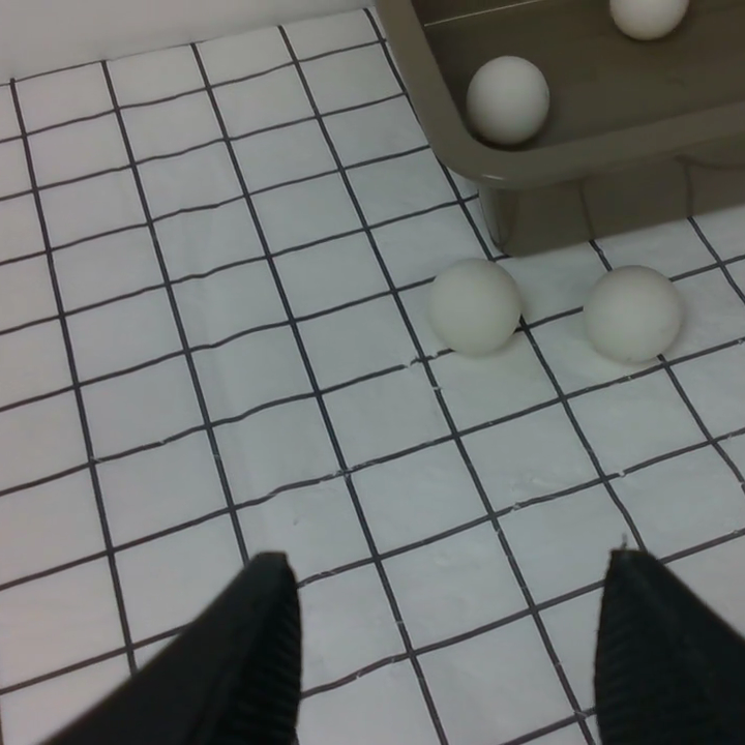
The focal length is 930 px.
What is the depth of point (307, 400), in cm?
39.7
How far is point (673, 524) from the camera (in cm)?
36.6
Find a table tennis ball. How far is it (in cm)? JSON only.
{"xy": [509, 86], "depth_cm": 44.7}
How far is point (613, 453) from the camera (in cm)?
38.2
